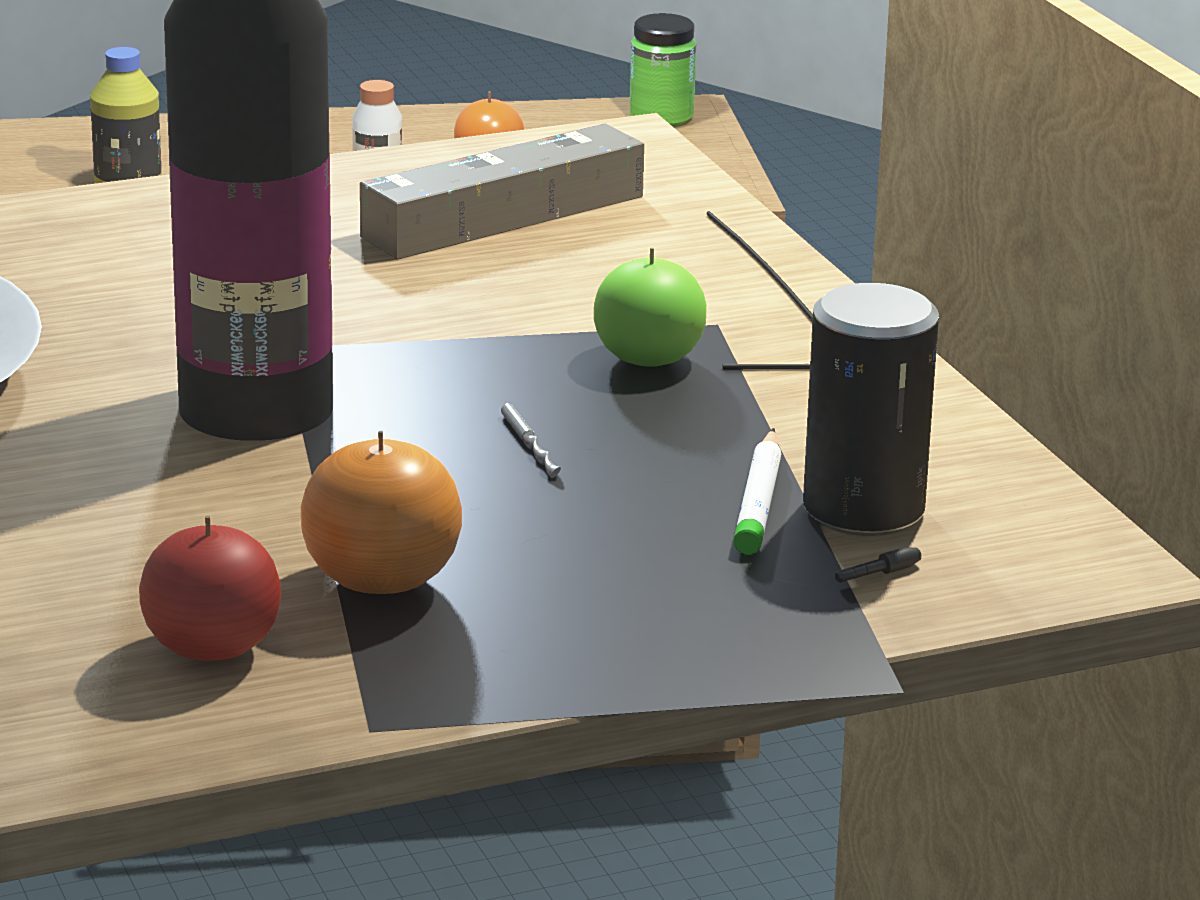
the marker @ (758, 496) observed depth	6.0 ft
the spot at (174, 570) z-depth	5.4 ft
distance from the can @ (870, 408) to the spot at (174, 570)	1.2 ft
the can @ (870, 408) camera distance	5.8 ft
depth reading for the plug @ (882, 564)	5.8 ft
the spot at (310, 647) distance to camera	5.5 ft
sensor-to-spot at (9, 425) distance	6.3 ft
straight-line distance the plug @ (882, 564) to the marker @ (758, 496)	0.3 ft
